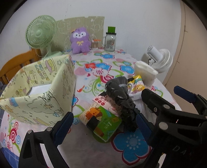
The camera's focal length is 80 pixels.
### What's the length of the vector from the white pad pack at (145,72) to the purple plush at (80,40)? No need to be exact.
~46 centimetres.

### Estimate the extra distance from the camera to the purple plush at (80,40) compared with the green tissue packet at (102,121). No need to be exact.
~30 centimetres.

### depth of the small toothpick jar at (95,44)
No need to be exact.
~52 centimetres.

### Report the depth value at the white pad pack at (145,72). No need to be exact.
~20 centimetres.

